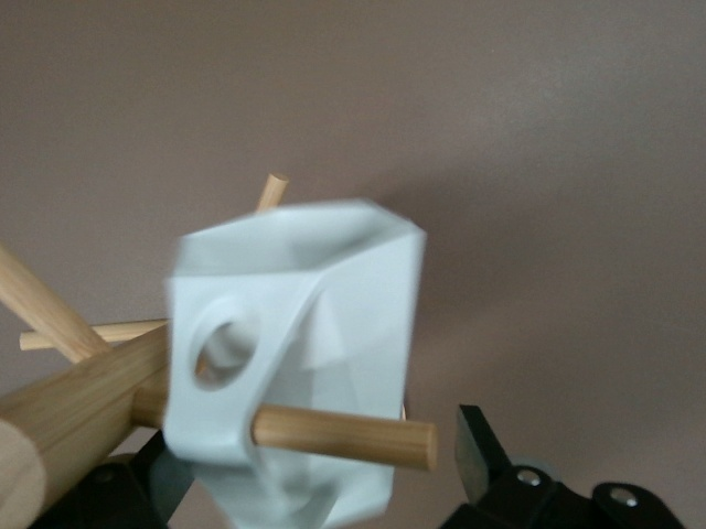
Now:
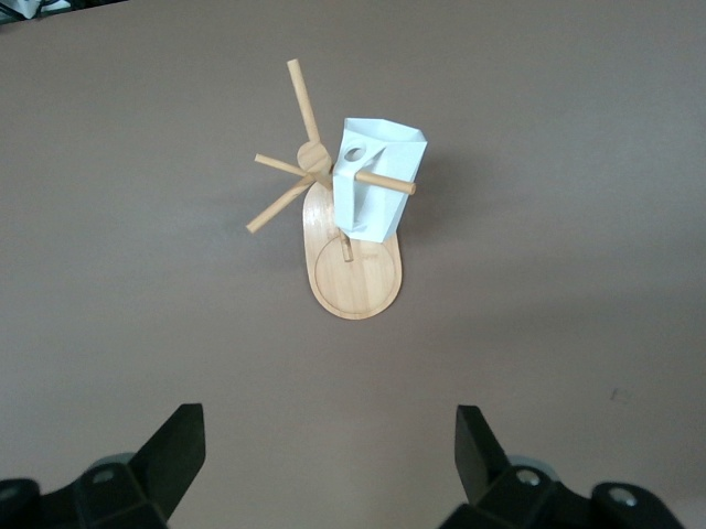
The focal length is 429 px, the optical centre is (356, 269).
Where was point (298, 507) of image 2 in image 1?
out of view
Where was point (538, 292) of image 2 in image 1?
[620, 348]
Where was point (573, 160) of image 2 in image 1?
[608, 128]
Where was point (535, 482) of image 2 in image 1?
on the gripper
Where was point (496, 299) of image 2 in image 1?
[560, 380]
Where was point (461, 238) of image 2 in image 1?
[476, 306]
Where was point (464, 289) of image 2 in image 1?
[506, 382]
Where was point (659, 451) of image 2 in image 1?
out of view
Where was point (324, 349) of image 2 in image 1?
out of view
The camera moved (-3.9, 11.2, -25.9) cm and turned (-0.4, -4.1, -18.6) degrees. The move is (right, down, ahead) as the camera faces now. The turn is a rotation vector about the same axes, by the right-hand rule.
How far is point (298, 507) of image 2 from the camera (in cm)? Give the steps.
In image 1: out of view, so can't triangulate
Depth: about 68.0 cm
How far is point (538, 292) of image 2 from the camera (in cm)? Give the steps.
In image 1: (620, 348)
Lens distortion: small
Corrected for the turn = (620, 348) rotated by (0.4, 4.1, 18.6) degrees = (622, 437)
Shift in y = 437 - 292 = 145 px
Pixels from centre = 437 - 269 = 168 px
Depth = (focal length * move down - pixels from centre * move ahead) / shift = (429 * 11.2 - 168 * (-25.9)) / 145 = (4804.8 - (-4351.2)) / 145 = 9156 / 145 = 63.1 cm
